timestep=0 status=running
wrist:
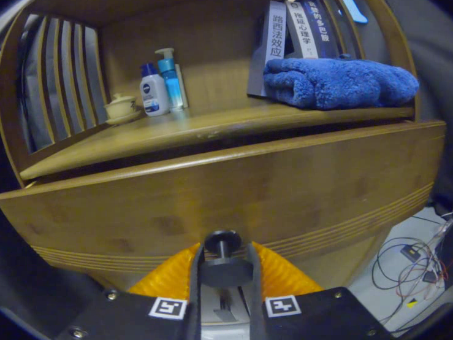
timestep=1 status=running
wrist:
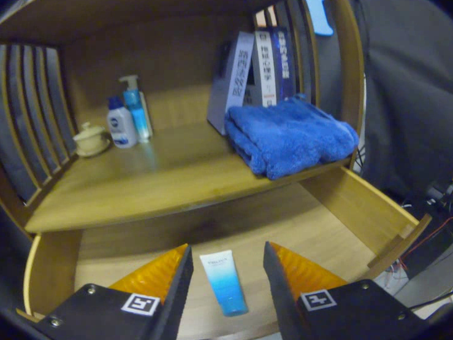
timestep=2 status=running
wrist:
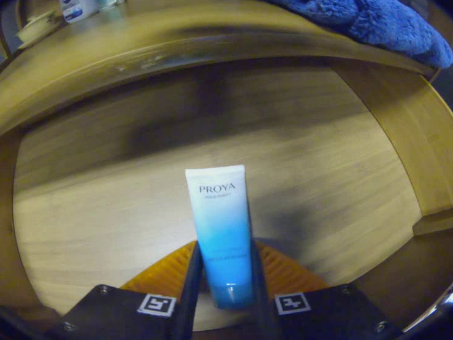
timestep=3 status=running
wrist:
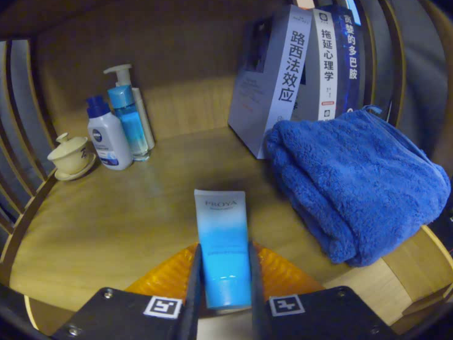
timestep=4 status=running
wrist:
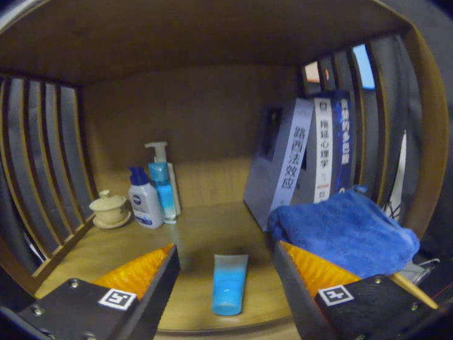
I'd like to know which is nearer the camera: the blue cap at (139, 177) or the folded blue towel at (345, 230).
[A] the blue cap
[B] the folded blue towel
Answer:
B
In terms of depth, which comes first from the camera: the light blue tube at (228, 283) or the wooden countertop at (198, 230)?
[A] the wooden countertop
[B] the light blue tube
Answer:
B
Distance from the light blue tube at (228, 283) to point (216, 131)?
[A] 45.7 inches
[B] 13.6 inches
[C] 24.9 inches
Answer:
B
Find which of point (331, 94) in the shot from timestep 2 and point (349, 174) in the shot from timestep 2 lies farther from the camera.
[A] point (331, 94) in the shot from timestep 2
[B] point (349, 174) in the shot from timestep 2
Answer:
A
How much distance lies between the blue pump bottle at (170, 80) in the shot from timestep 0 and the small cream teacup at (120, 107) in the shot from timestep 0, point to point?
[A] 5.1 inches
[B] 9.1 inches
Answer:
A
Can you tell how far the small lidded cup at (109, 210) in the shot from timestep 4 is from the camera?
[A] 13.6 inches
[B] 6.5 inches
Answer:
A
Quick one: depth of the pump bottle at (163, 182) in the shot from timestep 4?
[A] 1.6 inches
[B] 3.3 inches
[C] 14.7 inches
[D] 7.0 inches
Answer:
C
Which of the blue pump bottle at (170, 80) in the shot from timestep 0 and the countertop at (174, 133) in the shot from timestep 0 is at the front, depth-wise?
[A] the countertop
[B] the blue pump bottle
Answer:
A
